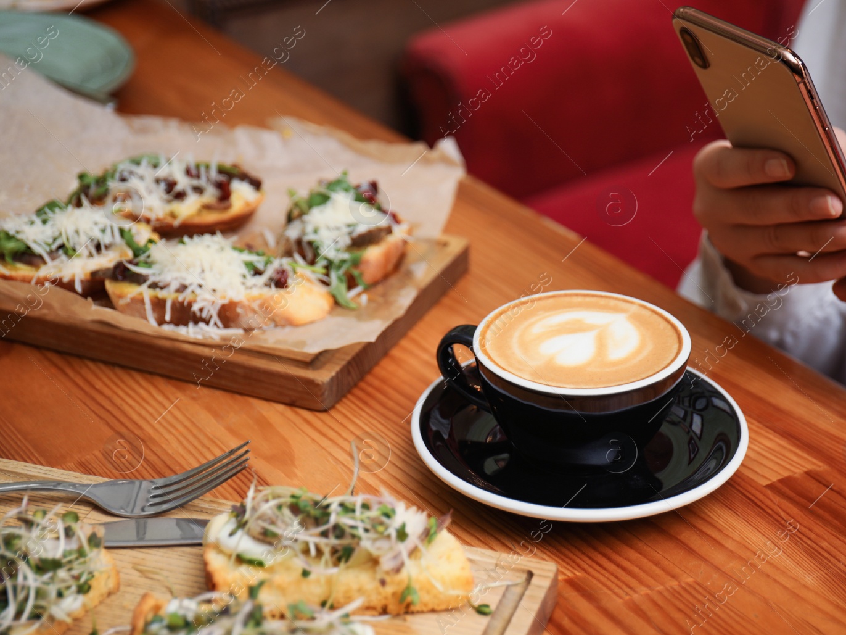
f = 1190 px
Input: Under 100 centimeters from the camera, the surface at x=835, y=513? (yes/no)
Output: Yes.
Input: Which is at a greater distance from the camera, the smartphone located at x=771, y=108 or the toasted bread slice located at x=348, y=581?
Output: The smartphone.
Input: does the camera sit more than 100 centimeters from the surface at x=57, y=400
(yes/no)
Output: No.
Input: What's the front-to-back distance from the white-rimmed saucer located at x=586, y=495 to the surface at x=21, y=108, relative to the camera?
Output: 32.1 centimeters.
